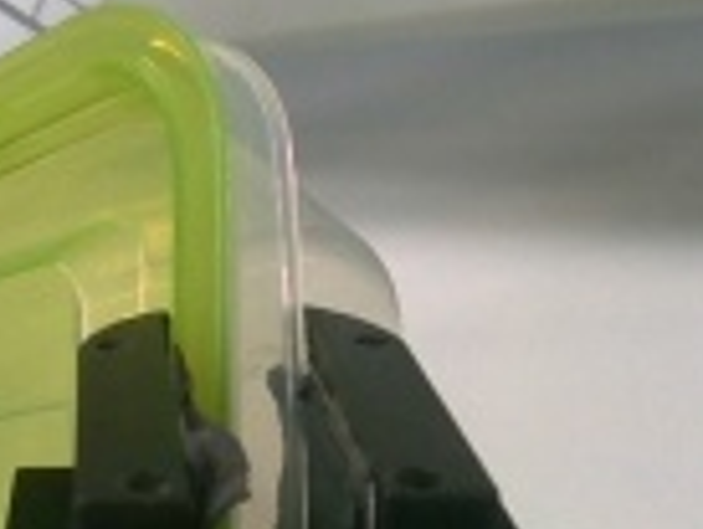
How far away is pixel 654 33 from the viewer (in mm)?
255

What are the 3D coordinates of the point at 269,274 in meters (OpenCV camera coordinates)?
(-0.008, 0.001, 0.107)

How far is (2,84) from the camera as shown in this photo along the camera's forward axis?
172 millimetres

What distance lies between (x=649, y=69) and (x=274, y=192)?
0.155 meters

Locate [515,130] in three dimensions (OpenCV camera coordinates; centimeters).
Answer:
(3.6, -3.0, 27.0)

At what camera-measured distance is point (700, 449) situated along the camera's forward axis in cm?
20.8

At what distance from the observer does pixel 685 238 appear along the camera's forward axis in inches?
9.01

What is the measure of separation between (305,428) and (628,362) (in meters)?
0.143

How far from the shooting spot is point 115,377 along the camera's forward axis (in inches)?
3.66

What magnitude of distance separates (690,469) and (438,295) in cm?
7.5

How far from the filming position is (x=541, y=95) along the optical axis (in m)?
0.270

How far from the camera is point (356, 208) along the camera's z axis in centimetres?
29.7

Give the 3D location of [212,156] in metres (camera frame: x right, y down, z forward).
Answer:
(-0.015, -0.011, 0.117)

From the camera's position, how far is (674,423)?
213mm

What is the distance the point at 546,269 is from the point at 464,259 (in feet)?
0.077

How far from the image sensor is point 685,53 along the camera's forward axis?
0.811 feet

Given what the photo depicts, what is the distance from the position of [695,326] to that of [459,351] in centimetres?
5.2
